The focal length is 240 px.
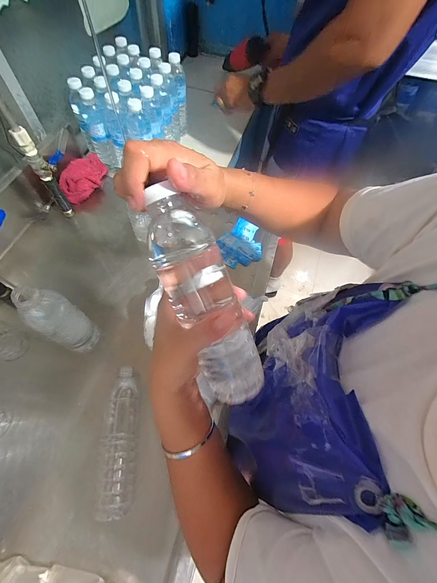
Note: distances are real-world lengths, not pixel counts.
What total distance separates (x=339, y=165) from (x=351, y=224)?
2.167 ft

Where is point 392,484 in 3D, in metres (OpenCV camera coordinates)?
(0.101, 0.112, 0.145)

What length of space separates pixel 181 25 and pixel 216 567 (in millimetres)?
1516

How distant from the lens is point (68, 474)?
0.384 m

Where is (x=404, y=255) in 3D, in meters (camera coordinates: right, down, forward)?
(0.175, -0.034, 0.239)

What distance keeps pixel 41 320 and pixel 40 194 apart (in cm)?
42.4

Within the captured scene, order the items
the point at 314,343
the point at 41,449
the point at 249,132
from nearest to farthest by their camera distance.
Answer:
the point at 314,343 → the point at 41,449 → the point at 249,132

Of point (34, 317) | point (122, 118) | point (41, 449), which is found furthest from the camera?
point (122, 118)

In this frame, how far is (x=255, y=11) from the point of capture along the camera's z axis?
3.103ft

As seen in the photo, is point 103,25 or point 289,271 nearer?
point 103,25

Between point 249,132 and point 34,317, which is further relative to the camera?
point 249,132

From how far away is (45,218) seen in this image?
586 mm

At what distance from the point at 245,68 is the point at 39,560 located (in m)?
1.422

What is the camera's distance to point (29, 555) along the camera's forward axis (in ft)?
1.071

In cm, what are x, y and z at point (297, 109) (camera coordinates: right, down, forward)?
(20.4, -47.4, 64.4)

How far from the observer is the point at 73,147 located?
0.645m

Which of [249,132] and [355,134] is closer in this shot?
[355,134]

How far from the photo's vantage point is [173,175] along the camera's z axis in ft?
0.559

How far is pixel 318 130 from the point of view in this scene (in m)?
0.661

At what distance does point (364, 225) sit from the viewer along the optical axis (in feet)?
0.940

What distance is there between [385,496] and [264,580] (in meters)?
0.123

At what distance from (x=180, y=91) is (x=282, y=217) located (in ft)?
2.167

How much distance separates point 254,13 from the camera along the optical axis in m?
0.955
